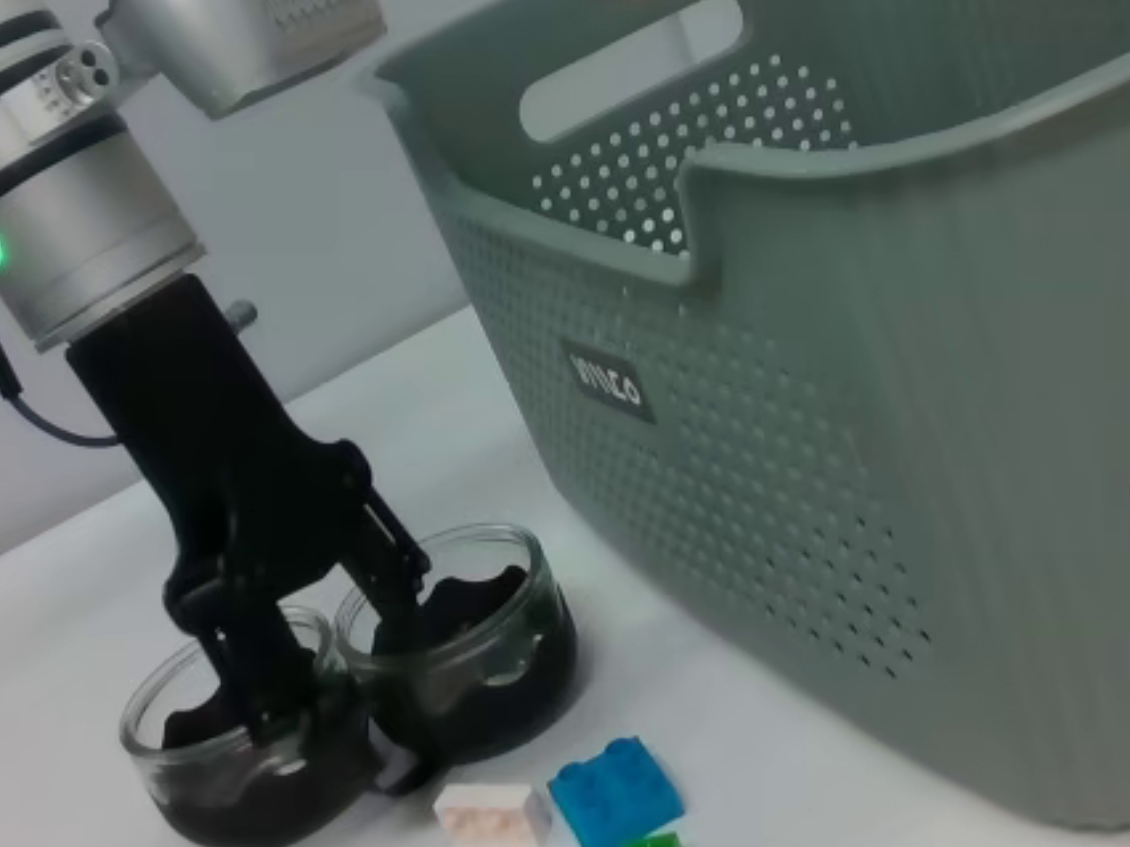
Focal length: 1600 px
1. Let's figure out how wide the blue block at x=611, y=797 is. Give it in centimetres. Format: JSON
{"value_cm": 3.0}
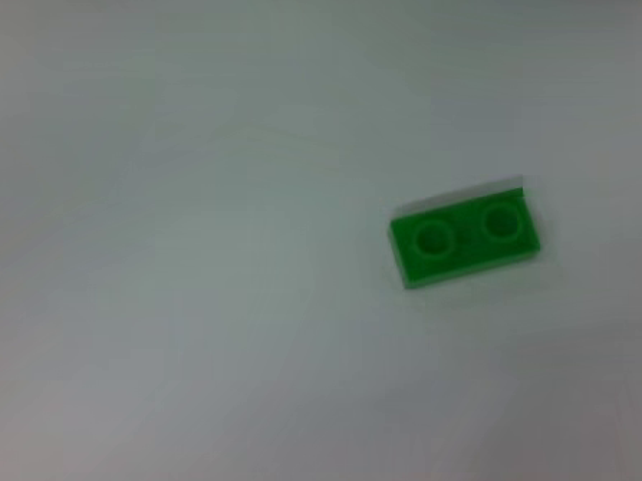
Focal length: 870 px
2. Let's figure out how wide the green block is. Give it in centimetres. Format: JSON
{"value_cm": 1.8}
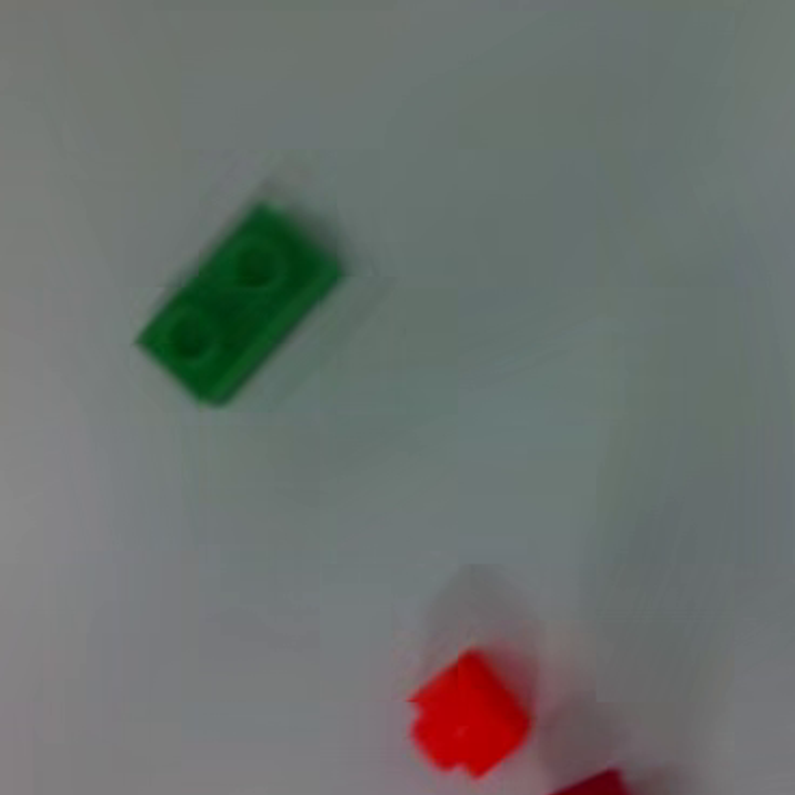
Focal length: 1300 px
3. Let's figure out how wide the red block at x=469, y=724 is. Give it in centimetres. Format: JSON
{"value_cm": 1.6}
